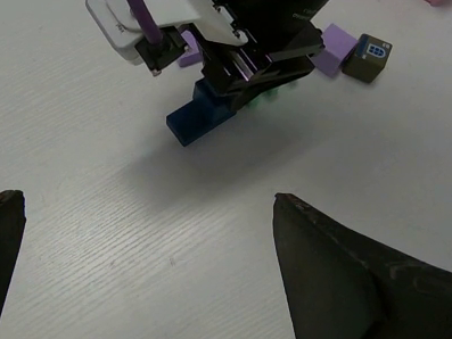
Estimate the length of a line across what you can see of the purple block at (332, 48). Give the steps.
True size: about 4.1 cm
Edge pixels: (319, 70), (344, 31)
Apparent size = sqrt((344 - 319)^2 + (70 - 31)^2) = 46 px
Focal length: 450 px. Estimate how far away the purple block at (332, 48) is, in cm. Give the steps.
Depth = focal length * true size / apparent size = 450 * 4.1 / 46 = 40.1 cm
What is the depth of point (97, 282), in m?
0.36
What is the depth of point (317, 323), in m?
0.11
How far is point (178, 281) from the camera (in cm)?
35.9
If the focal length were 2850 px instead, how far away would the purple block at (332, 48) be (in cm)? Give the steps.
Depth = focal length * true size / apparent size = 2850 * 4.1 / 46 = 254.0 cm
